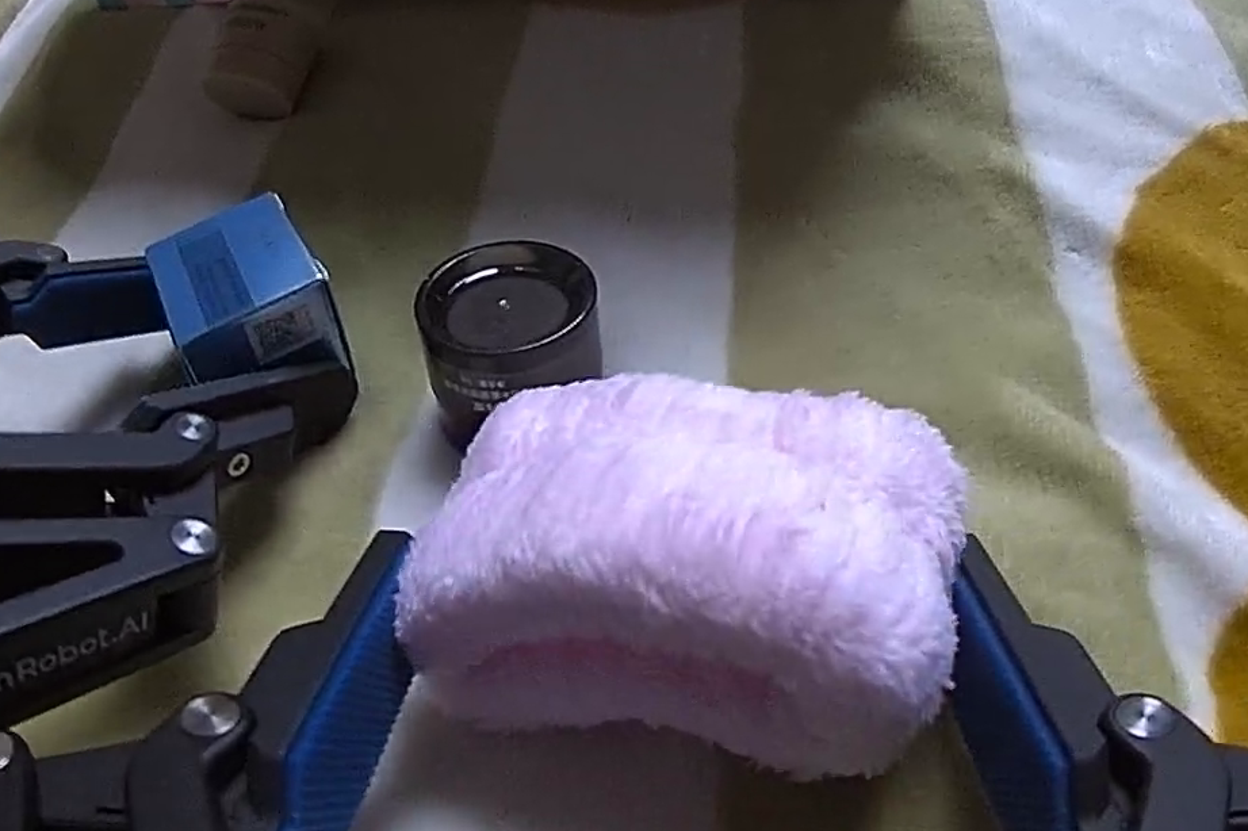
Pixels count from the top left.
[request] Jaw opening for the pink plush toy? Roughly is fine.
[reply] 45 mm
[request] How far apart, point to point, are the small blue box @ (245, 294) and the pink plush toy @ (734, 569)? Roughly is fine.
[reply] 113 mm
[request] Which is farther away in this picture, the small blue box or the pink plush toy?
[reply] The small blue box
